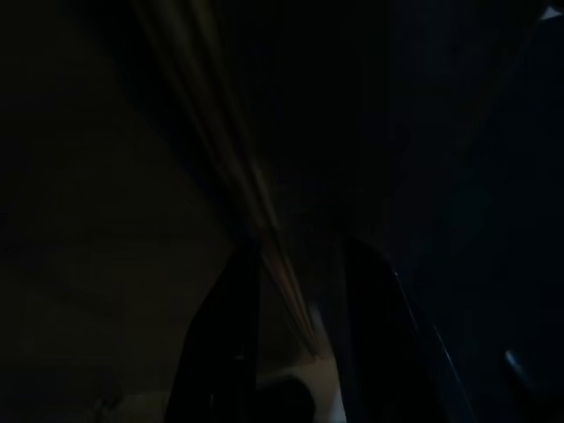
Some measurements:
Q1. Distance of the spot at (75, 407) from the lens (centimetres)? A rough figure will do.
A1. Around 84cm

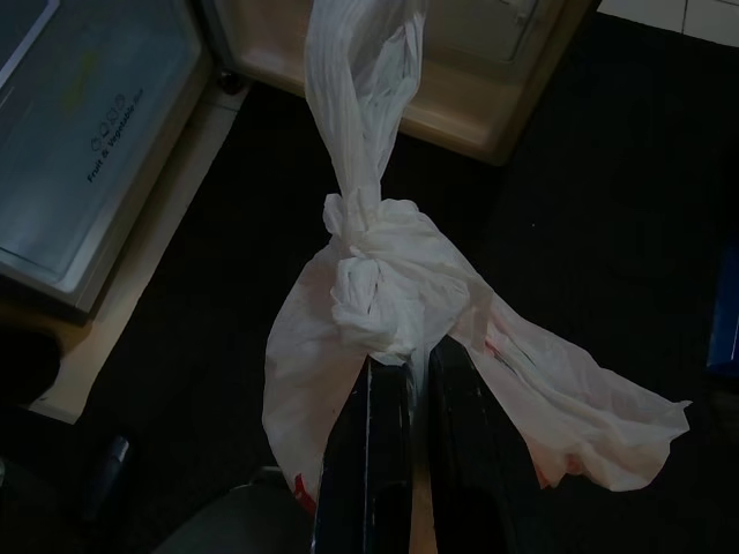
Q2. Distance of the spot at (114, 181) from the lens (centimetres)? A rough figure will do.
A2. Around 73cm

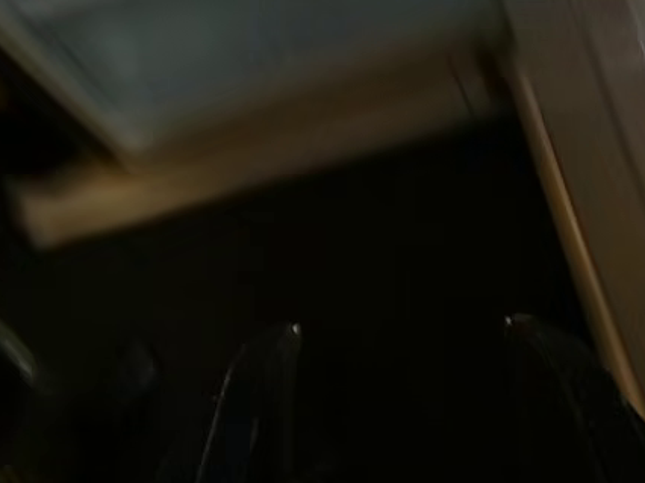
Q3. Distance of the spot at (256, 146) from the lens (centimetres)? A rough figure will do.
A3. Around 80cm

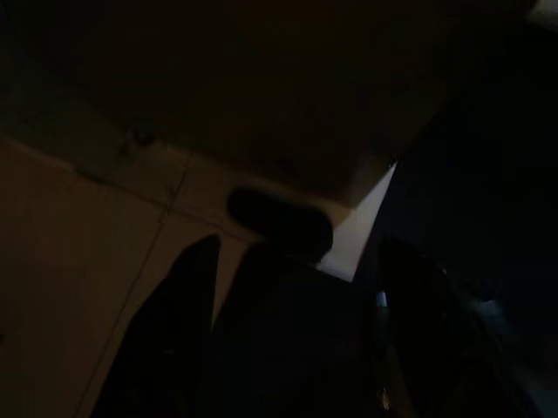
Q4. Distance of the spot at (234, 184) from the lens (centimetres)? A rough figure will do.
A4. Around 77cm

